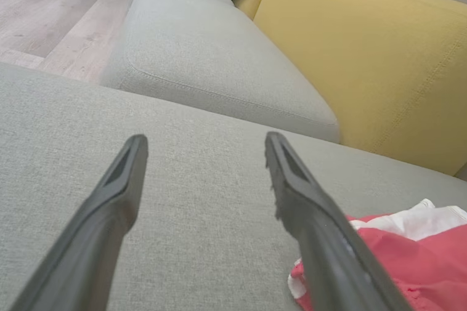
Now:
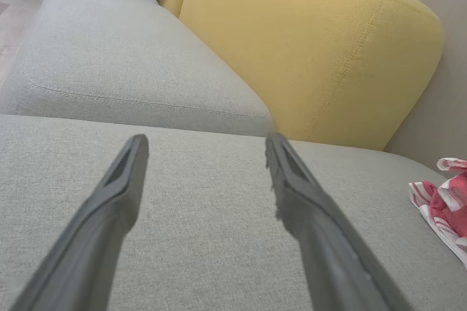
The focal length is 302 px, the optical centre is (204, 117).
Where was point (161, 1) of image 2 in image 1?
[237, 3]
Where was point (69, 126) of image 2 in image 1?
[170, 106]
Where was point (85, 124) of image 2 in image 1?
[181, 106]
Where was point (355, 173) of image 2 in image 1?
[420, 188]
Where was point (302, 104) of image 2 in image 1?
[372, 117]
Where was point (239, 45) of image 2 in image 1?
[313, 53]
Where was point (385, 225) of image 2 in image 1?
hidden
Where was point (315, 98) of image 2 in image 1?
[387, 113]
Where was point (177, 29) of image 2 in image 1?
[253, 32]
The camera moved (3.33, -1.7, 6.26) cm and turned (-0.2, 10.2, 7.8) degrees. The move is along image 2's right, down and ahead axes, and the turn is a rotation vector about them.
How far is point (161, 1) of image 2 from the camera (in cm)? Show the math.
Same point in image 1: (237, 3)
Lens distortion: small
With the camera's turn undone = (237, 3) rotated by (0.2, -10.2, -7.8) degrees = (167, 2)
Shift in x = 167 - 161 = 6 px, too small to triangulate
Depth by eye ≈ 178.9 cm
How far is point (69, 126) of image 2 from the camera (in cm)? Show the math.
Same point in image 1: (170, 106)
Lens distortion: small
With the camera's turn undone = (170, 106) rotated by (0.2, -10.2, -7.8) degrees = (113, 113)
Shift in x = 113 - 69 = 44 px
Pixels from centre = 113 - 204 = -91 px
Depth = (focal length × move right - pixels from centre × move ahead) / shift = (302 × 3.33 - (-91) × 6.26) / 44 = (1005.66 - (-569.66)) / 44 = 1575.32 / 44 = 35.8 cm
